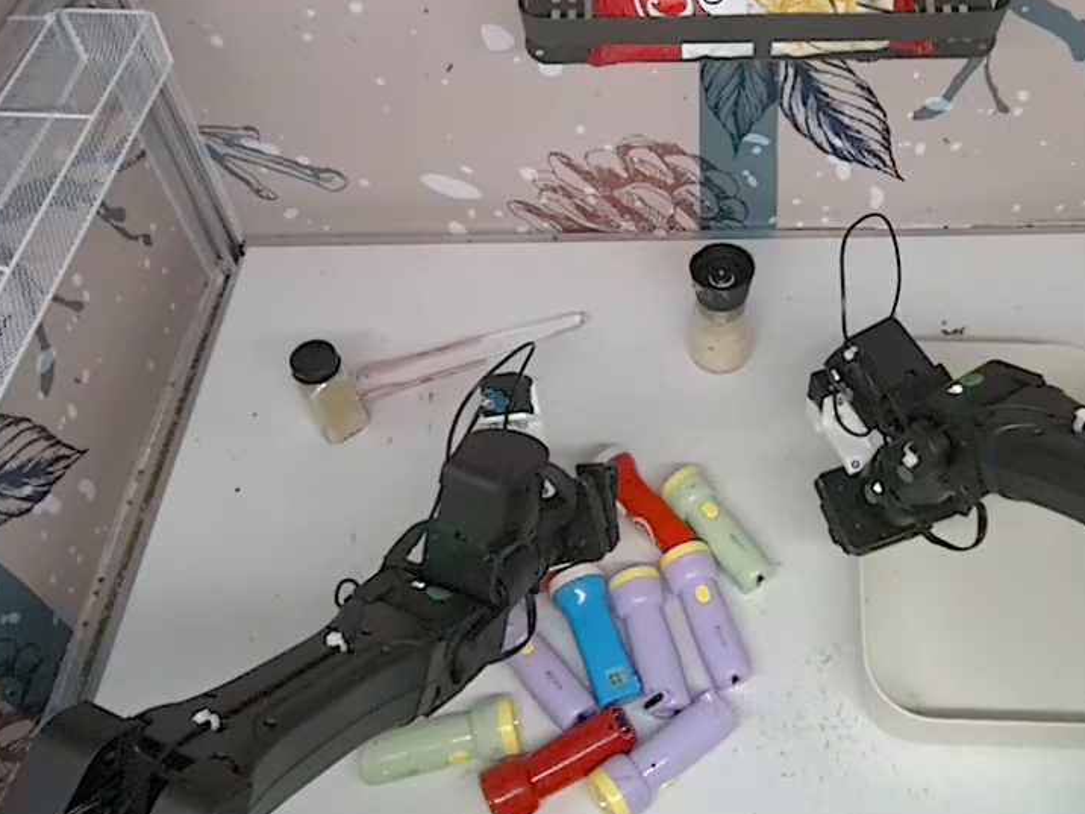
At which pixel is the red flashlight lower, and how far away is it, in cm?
(512, 792), 81.7 cm
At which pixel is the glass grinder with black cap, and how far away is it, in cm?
(722, 337), 108.4 cm
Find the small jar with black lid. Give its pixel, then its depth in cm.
(338, 402), 101.9 cm
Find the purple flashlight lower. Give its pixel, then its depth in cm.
(666, 751), 83.9 cm
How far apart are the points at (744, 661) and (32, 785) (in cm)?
55.7
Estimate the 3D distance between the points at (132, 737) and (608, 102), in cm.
81.4
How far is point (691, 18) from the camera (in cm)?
90.0
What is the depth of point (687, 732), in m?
0.86
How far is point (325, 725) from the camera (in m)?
0.54
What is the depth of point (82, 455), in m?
1.01
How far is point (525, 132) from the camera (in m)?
1.19
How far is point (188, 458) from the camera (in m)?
1.06
